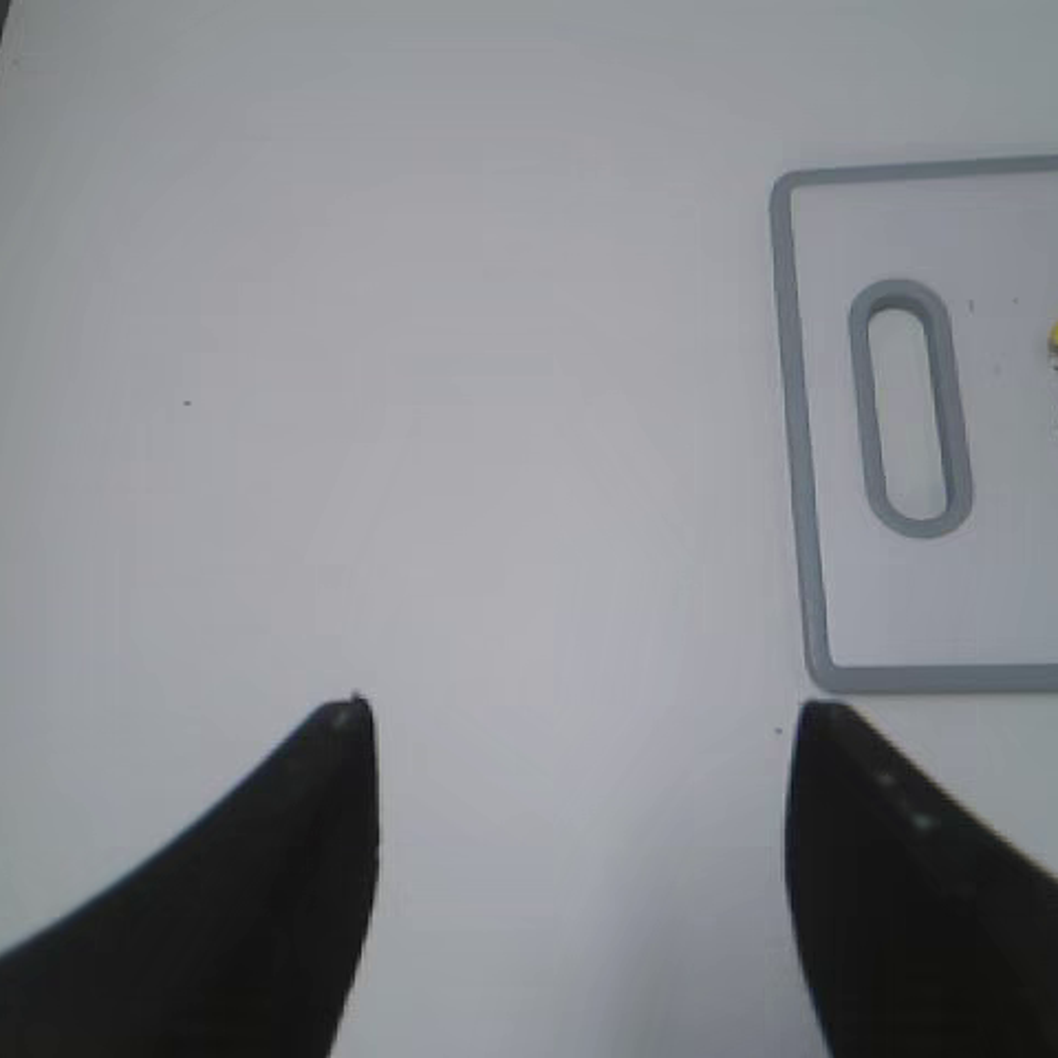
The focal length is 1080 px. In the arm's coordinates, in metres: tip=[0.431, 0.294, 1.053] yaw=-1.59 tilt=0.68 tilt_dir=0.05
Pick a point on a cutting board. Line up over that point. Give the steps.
Cutting board: at (1006, 530)
Spot straight below the gripper: (608, 840)
Offset right in the image ≈ 0.152 m
Offset up in the image ≈ 0.115 m
Image right, in the arm's axes = (cos(yaw), sin(yaw)) = (cos(-1.59), sin(-1.59)) = (-0.019, -1.000)
Image up, in the arm's axes = (-sin(yaw), cos(yaw)) = (1.000, -0.019)
Move = offset right * image right + offset up * image up = 0.152 * (-0.019, -1.000) + 0.115 * (1.000, -0.019) = (0.112, -0.154) m
New position = tip + move = (0.431, 0.294) + (0.112, -0.154) = (0.543, 0.140) m
Length of the move = sqrt(0.112^2 + (-0.154)^2) = 0.190 m
Lined up already (within 0.02 m)? 0.190 >= 0.02, so no
